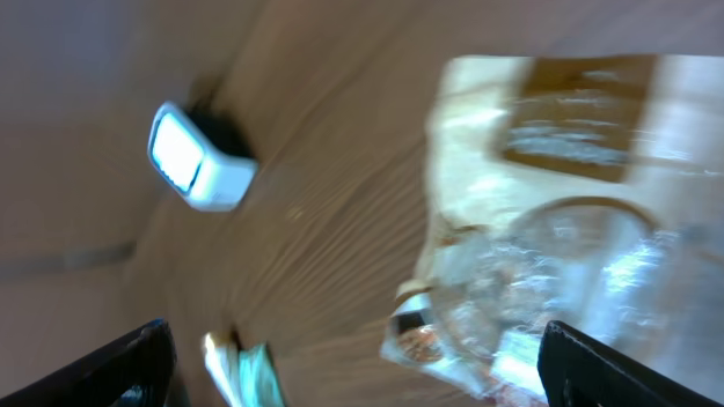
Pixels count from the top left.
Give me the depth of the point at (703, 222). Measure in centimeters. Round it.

19 centimeters.

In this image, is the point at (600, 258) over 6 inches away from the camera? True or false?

True.

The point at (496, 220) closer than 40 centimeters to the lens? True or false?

True.

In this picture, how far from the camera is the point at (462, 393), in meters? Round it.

0.29 meters.

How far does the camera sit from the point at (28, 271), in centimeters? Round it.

94 centimeters.

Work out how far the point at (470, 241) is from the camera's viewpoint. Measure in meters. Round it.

0.24 meters.

